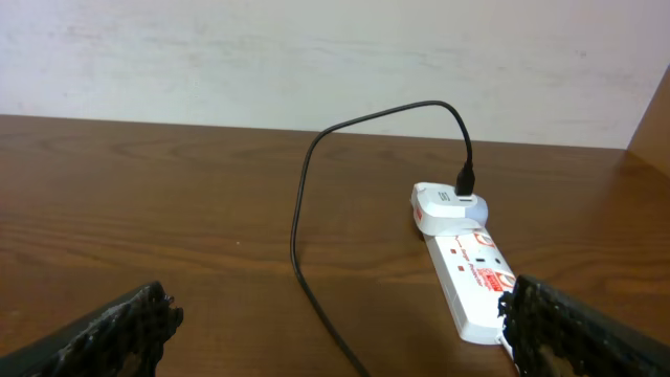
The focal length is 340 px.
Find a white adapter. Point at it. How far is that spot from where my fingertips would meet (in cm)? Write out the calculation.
Where the fingertips would meet: pixel (331, 311), depth ~ 9.5 cm
White adapter: pixel (475, 275), depth ~ 29.4 cm
Forward = object depth - fingertip depth = 29.4 - 9.5 = 19.9 cm
Right of the fingertips ~ 12.5 cm
Down from the fingertips ~ 4.3 cm
Straight-line distance = sqrt(forward**2 + right**2 + down**2) = sqrt(19.9**2 + 12.5**2 + 4.3**2) = 23.9 cm
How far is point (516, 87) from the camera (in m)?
0.571
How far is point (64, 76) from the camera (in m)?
0.564
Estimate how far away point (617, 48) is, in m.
0.537
